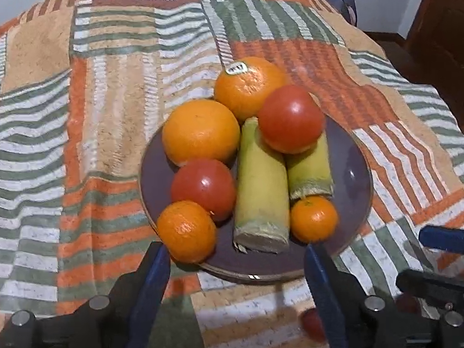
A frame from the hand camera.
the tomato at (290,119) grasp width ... 2in
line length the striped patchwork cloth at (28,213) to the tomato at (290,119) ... 9in
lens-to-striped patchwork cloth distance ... 8in
